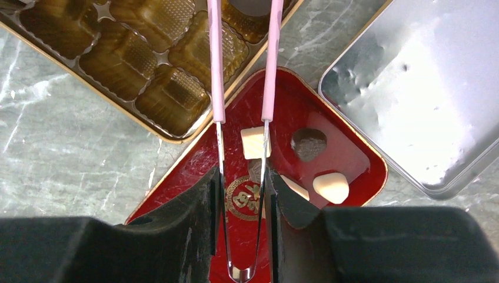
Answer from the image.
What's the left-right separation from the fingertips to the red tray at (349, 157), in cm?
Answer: 10.1 right
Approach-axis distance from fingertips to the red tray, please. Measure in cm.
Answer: 7.0
